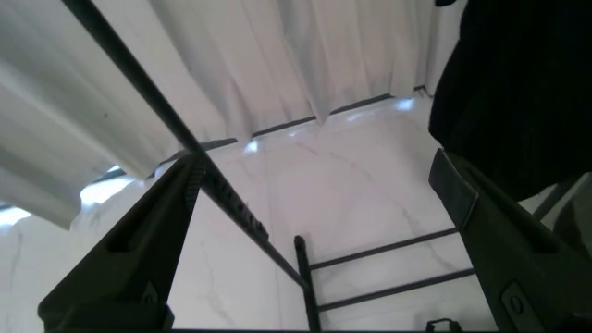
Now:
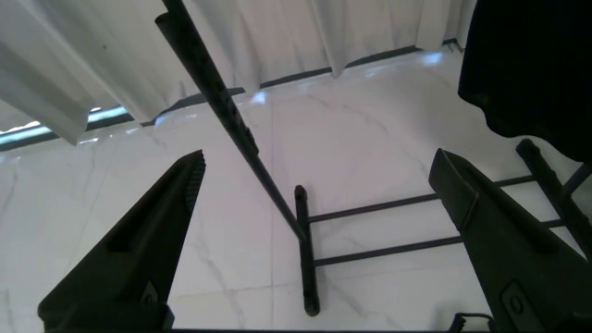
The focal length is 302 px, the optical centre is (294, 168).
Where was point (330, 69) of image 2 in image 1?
[315, 117]
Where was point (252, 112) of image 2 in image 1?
[247, 161]
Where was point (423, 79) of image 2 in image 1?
[399, 124]
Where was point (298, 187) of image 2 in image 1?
[297, 237]
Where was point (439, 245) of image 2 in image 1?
[424, 285]
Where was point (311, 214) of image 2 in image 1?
[311, 262]
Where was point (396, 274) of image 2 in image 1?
[390, 314]
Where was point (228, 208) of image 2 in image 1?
[235, 260]
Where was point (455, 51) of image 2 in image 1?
[425, 96]
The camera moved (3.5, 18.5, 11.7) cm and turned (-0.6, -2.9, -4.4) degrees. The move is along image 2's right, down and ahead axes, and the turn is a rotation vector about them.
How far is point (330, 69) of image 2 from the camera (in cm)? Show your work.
In image 1: (315, 117)
Lens distortion: small
Corrected for the turn = (315, 117) rotated by (0.6, 2.9, 4.4) degrees = (334, 116)
Parallax in y = 116 - 69 = 47 px
Pixels from centre = 116 - 168 = -52 px
Depth = (focal length * move down - pixels from centre * move ahead) / parallax = (302 * 18.5 - (-52) * 11.7) / 47 = (5587 - (-608.4)) / 47 = 6195.4 / 47 = 131.8 cm
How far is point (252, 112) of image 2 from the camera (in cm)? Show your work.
In image 1: (247, 161)
Lens distortion: small
Corrected for the turn = (247, 161) rotated by (0.6, 2.9, 4.4) degrees = (263, 155)
Parallax in y = 155 - 112 = 43 px
Pixels from centre = 155 - 168 = -13 px
Depth = (focal length * move down - pixels from centre * move ahead) / parallax = (302 * 18.5 - (-13) * 11.7) / 43 = (5587 - (-152.1)) / 43 = 5739.1 / 43 = 133.5 cm
